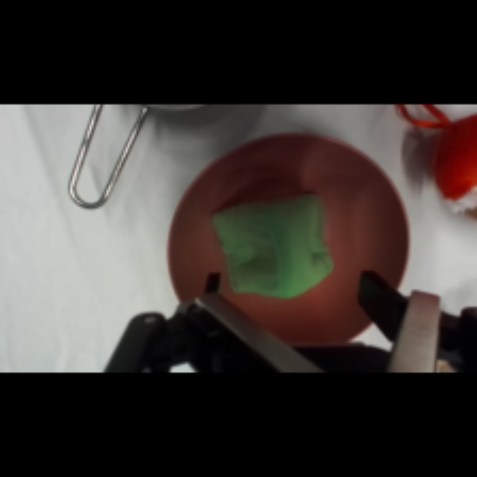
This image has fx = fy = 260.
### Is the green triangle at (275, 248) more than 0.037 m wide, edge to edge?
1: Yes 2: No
1

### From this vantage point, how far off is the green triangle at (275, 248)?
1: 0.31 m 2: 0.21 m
2

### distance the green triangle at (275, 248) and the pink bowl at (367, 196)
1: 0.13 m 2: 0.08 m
2

